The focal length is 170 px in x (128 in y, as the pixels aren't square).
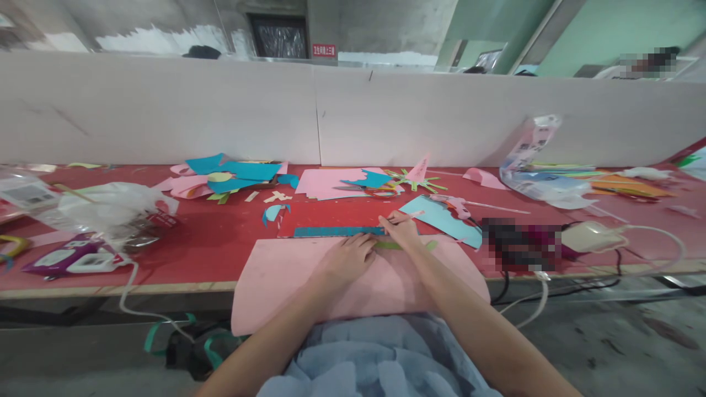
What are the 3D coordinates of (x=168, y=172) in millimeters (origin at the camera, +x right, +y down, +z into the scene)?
(-683, -129, 668)

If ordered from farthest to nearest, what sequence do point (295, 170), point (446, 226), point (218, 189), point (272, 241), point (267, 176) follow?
1. point (295, 170)
2. point (267, 176)
3. point (218, 189)
4. point (446, 226)
5. point (272, 241)

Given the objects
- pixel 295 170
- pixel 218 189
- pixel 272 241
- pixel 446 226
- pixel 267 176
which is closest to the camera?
pixel 272 241

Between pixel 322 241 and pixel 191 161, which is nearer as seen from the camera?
pixel 322 241

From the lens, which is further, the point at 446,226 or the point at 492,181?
the point at 492,181

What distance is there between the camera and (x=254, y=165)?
0.665m

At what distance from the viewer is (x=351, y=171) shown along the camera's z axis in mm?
696

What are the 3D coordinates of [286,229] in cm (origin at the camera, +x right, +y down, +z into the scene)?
(-14.3, 10.2, 42.1)

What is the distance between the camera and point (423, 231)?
43.4cm

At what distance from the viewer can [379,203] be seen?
518 mm

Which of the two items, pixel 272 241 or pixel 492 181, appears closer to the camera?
pixel 272 241

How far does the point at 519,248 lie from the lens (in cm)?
39.6

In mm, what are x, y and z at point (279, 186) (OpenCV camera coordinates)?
(-223, -50, 589)

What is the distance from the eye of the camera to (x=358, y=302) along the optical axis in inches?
11.81

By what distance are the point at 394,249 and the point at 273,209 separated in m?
0.336

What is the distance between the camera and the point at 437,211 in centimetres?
50.3

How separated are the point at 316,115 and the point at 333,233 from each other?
1.673 ft

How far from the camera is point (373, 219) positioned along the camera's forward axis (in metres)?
0.450

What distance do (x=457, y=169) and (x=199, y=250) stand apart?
94.2cm

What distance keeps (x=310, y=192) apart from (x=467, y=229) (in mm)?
464

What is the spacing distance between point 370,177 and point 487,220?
1.255 ft

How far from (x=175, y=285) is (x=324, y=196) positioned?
1.292ft

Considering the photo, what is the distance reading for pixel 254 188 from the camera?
22.56 inches
